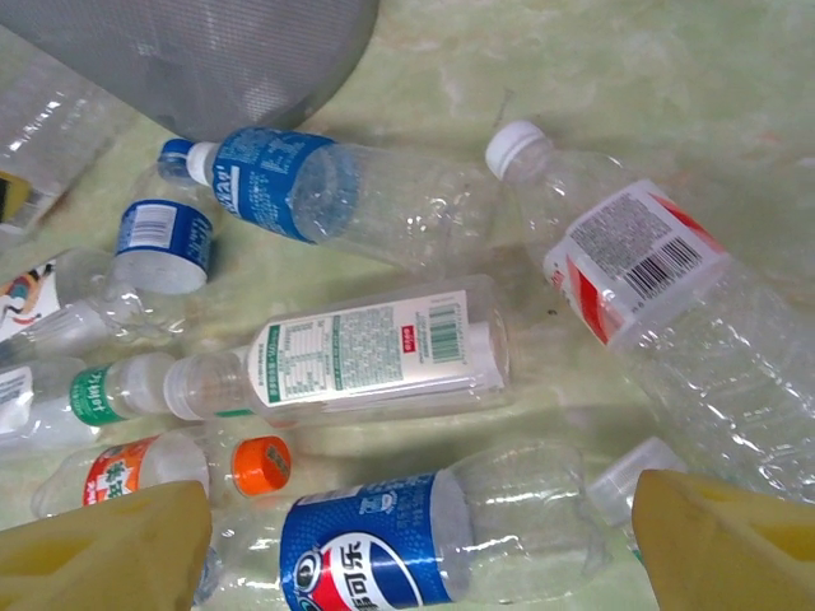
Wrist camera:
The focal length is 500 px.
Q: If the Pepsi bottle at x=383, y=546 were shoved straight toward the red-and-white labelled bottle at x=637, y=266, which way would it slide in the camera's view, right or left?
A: right
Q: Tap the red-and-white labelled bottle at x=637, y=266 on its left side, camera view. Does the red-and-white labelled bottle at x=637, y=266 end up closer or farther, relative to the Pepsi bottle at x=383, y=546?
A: farther
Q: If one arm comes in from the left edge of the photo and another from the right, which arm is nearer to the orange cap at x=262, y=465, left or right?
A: left
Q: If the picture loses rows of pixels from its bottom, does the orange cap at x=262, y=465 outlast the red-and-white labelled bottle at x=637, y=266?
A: no
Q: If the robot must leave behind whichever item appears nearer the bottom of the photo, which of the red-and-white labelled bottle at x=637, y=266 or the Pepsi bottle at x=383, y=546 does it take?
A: the red-and-white labelled bottle
